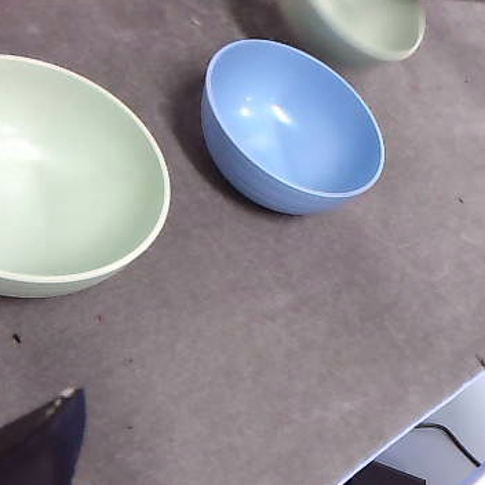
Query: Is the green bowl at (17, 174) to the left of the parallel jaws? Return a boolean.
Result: true
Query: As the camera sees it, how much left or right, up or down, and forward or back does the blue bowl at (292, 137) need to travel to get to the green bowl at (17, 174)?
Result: 15.4 cm to the left, 5.4 cm down and 14.0 cm back
